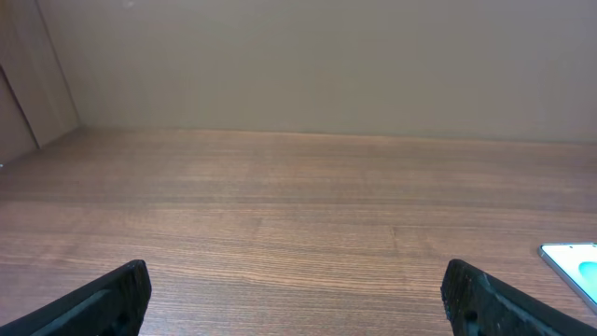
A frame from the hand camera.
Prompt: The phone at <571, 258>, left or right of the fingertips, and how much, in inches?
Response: Probably 11.6 inches to the right.

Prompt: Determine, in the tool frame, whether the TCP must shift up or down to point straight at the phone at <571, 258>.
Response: Move the gripper down.

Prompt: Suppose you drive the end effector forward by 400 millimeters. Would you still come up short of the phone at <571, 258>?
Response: no

